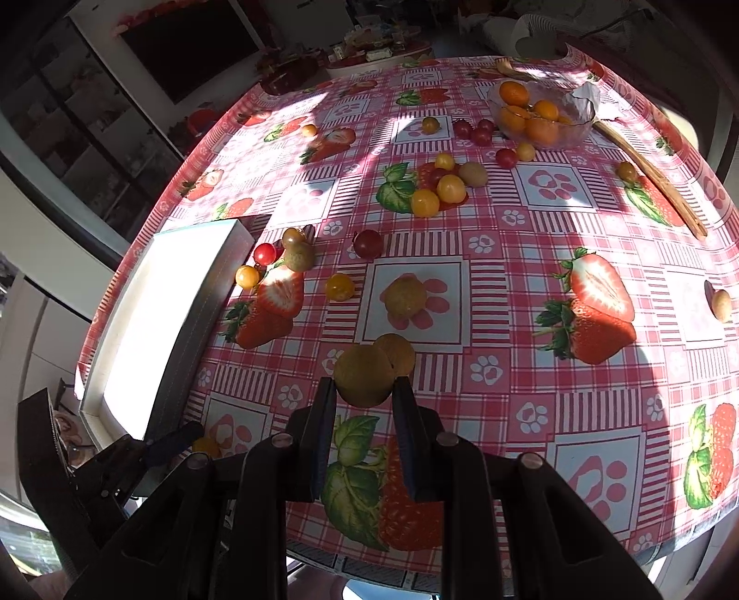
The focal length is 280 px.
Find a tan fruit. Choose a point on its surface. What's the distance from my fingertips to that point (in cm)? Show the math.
Where the fingertips would meet: pixel (364, 393), depth ≈ 12.9 cm
Tan fruit: pixel (363, 371), depth ≈ 11.4 cm
Forward = object depth - fingertip depth = 11.4 - 12.9 = -1.5 cm
Right of the fingertips ≈ -0.1 cm
Down from the fingertips ≈ -1.4 cm
Total distance = √(forward² + right² + down²) = √((-1.5)² + (-0.1)² + (-1.4)²) = 2.1 cm
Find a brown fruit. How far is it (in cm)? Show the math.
Pixel: (404, 297)
Opposite edges: (387, 311), (422, 283)
Size in the image = √((422 - 387)² + (311 - 283)²) = 45 px
Real size ≈ 2.8 cm
Depth = focal length × real size / size in the image = 280 × 2.8 / 45 = 17.4 cm
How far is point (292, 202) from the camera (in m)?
0.288
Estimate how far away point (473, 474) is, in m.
0.060
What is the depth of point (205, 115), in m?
1.602
